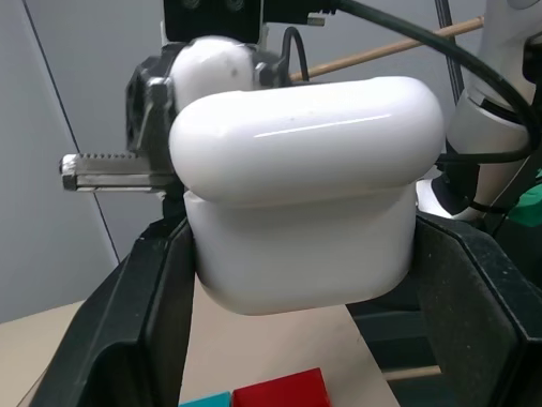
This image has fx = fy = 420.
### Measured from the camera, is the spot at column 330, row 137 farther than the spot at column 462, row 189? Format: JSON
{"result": false}

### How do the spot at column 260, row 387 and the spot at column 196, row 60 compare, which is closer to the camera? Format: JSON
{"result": "spot at column 196, row 60"}

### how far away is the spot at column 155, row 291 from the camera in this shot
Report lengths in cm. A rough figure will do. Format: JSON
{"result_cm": 7}

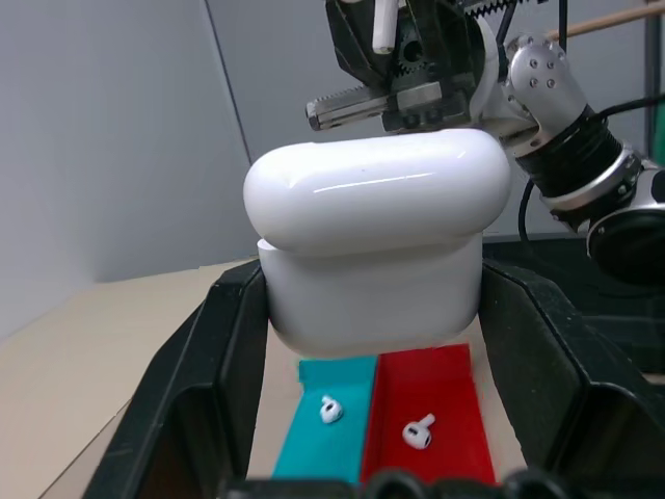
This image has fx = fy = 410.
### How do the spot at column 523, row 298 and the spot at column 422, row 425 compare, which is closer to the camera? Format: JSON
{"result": "spot at column 523, row 298"}

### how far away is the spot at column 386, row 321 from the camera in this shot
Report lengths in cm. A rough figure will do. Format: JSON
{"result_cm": 9}

